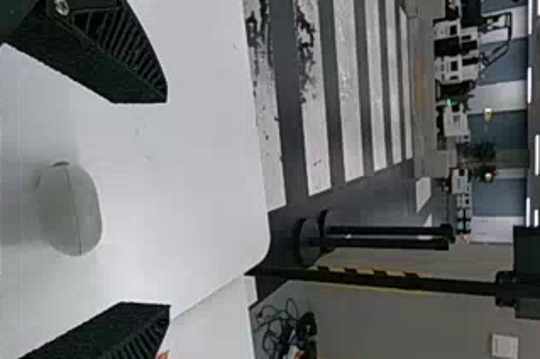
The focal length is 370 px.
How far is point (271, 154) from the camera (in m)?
2.07
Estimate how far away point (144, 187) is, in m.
0.38
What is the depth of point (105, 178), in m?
0.34
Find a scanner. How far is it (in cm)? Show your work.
Location: (71, 210)
Edges: (60, 161), (75, 254)
Span in the image = √((75 − 60)² + (254 − 161)²) = 94 px
Actual span ≈ 6.6 cm
Depth = focal length × actual span ÷ span in the image = 370 × 6.6 ÷ 94 = 26.0 cm
